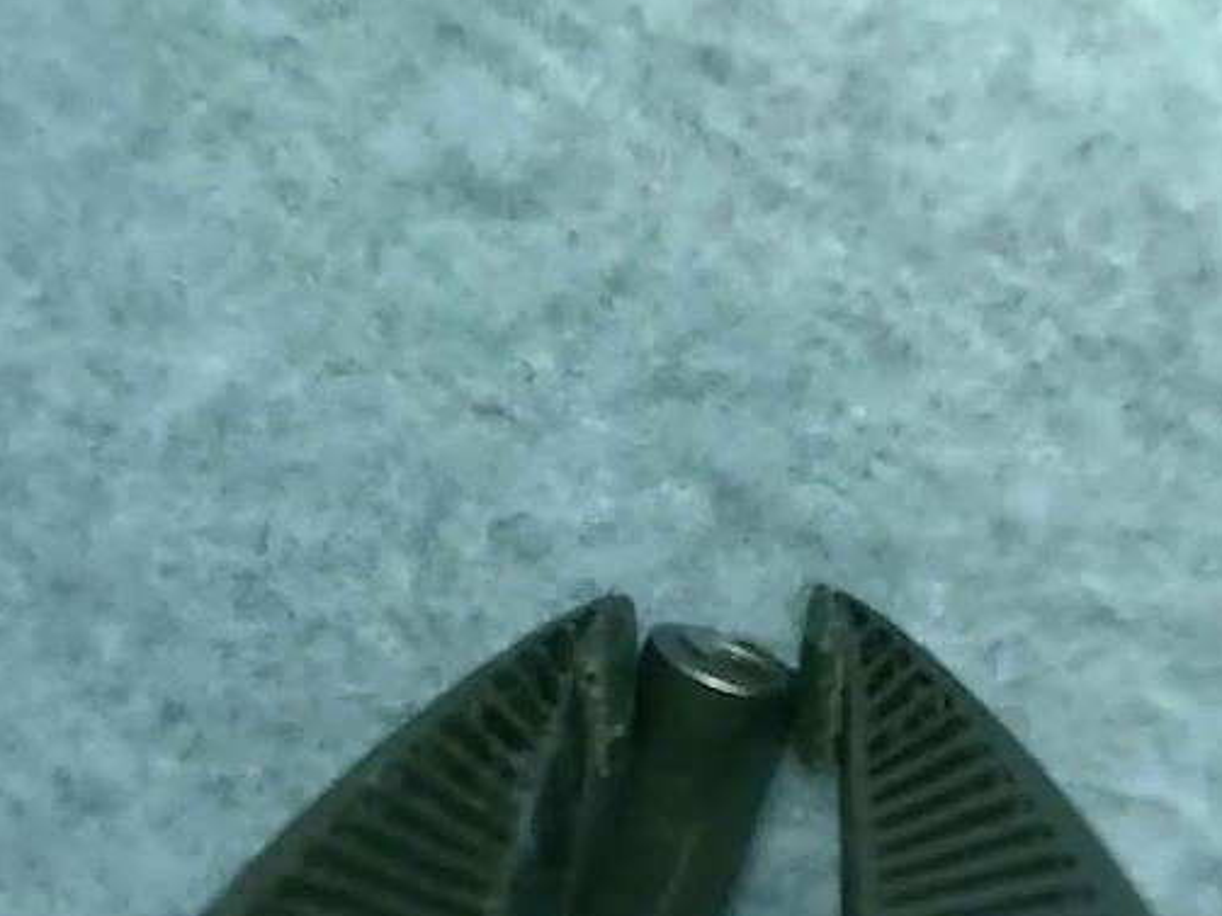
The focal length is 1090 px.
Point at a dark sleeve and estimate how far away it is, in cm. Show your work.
Pixel: (688, 820)
Opposite edges: (616, 792), (754, 831)
Apparent span = sqrt((754 - 616)^2 + (831 - 792)^2) = 143 px
Physical span ≈ 1.5 cm
Depth = focal length * physical span / apparent span = 1090 * 1.5 / 143 = 11.4 cm
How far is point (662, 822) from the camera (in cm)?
11.3
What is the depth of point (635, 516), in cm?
12.2
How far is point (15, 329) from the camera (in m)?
0.13
